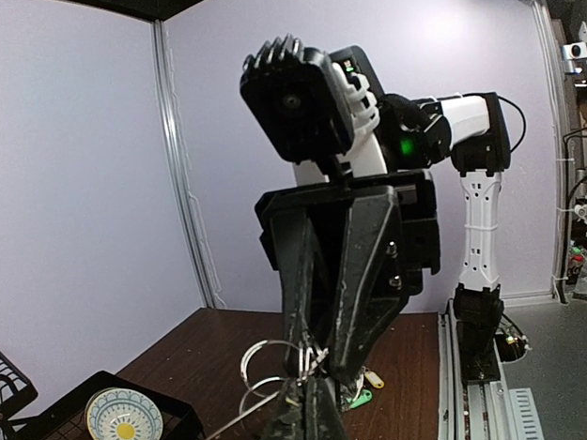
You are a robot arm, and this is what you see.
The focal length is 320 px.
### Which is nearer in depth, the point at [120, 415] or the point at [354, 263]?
point at [354, 263]

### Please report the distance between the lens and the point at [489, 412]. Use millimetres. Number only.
352

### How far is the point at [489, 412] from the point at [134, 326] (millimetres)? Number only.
802

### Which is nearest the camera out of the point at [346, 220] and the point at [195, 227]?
point at [346, 220]

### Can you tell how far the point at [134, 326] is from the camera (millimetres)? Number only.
721

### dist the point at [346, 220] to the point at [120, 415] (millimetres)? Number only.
527

